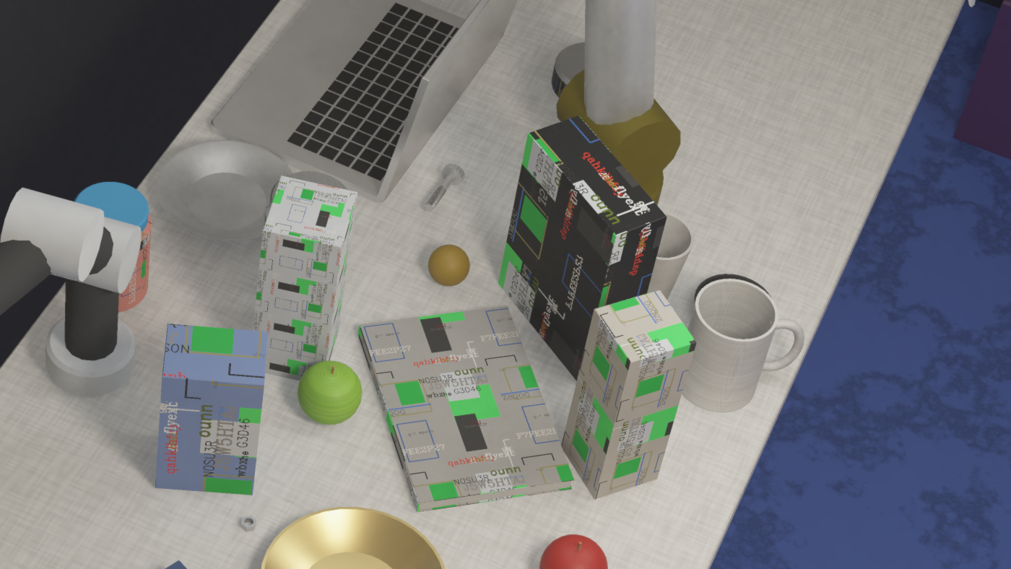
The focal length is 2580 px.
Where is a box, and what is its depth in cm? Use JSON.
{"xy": [303, 274], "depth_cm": 241.9}
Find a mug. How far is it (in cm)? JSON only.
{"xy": [733, 344], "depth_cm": 250.3}
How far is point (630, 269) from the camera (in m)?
2.48
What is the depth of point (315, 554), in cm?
238.2
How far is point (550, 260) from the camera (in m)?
2.54
